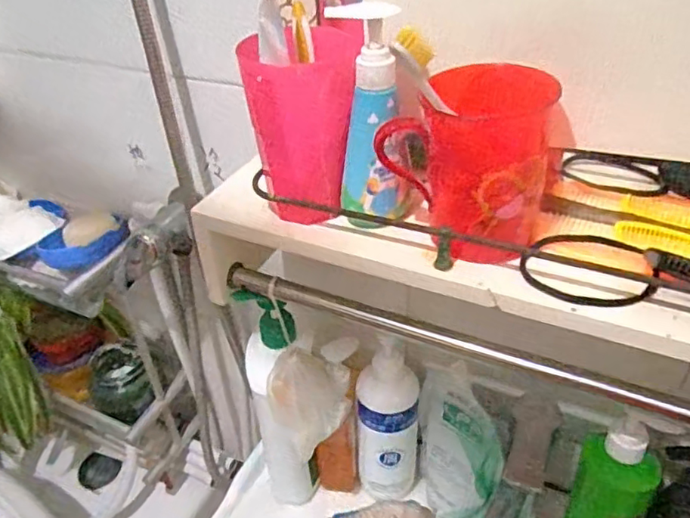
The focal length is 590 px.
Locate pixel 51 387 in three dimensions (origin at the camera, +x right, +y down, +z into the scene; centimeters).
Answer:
(-44.1, 19.3, 88.7)

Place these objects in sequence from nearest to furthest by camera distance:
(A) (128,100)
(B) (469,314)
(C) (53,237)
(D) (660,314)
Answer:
(D) (660,314)
(B) (469,314)
(C) (53,237)
(A) (128,100)

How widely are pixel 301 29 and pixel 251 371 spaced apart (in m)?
0.340

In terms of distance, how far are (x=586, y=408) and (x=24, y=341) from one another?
0.751 metres

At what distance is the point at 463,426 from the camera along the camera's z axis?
1.965 ft

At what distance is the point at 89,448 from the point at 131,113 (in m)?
0.560

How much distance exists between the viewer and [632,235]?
16.36 inches

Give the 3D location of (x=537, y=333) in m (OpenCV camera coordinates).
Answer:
(0.182, 0.070, 0.559)

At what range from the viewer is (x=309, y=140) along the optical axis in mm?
411

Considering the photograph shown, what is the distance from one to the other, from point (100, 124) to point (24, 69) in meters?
0.124

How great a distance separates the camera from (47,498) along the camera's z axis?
894 millimetres

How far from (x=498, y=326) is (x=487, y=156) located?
25.3 cm

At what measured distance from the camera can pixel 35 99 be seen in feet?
2.498

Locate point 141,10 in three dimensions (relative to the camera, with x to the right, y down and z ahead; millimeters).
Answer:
(-174, -213, 504)

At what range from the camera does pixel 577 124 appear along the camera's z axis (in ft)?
1.340

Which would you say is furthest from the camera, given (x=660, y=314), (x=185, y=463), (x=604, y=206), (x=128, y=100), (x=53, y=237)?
(x=185, y=463)

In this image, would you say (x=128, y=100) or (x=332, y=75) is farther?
(x=128, y=100)

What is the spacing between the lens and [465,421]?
59.4 centimetres

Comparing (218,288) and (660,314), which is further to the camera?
(218,288)

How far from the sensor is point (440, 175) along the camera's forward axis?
382 millimetres

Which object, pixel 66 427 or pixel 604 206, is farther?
pixel 66 427

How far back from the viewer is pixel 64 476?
3.172 feet

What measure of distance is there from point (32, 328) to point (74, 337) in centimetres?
6.0
